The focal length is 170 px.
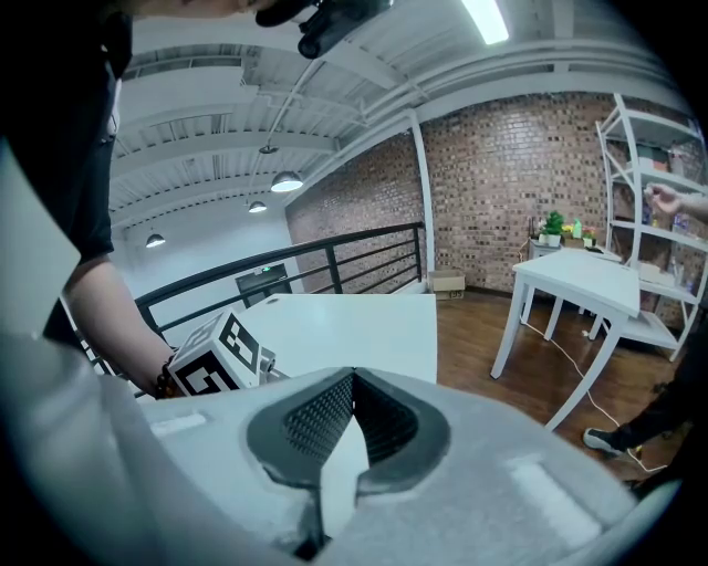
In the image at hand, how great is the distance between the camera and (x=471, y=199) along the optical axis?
1.674 meters

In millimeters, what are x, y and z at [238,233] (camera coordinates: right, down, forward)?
(-3412, -1315, 4199)

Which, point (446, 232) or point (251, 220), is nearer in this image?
point (446, 232)

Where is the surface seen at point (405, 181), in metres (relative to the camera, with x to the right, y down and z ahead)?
(0.736, -1.441, 2.224)

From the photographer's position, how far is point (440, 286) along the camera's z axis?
1904 mm

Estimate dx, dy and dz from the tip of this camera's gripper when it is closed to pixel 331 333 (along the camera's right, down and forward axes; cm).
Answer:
(-6.1, 9.9, 34.4)

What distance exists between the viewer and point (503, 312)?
144.6 centimetres

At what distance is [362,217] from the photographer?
120.29 inches

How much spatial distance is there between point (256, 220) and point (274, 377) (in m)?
5.489

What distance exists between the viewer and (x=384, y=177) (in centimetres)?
243.4

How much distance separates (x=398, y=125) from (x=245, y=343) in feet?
9.728

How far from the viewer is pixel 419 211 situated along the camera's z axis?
2.238 meters

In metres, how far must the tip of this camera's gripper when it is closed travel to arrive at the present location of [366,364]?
0.245

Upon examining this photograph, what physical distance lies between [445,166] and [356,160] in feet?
5.325

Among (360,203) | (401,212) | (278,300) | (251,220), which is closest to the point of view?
(278,300)

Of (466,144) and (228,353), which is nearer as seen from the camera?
(228,353)

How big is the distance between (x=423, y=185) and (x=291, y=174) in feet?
6.083

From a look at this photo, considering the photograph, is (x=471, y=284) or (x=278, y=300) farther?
(x=471, y=284)

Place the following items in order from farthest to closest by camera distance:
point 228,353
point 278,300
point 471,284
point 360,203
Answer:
point 360,203 > point 471,284 > point 278,300 > point 228,353

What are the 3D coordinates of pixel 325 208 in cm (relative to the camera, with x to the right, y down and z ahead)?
(-70.9, -167.3, 375.3)

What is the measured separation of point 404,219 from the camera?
2.467 meters

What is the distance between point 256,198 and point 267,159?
1.918 meters

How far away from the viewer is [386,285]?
3098mm

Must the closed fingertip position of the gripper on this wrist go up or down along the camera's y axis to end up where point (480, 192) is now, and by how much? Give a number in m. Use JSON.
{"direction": "up", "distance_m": 1.064}

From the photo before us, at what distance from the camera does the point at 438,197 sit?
1.972m

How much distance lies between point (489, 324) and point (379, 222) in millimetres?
2228

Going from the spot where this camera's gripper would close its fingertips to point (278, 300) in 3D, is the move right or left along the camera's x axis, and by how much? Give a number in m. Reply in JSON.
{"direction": "left", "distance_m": 0.383}
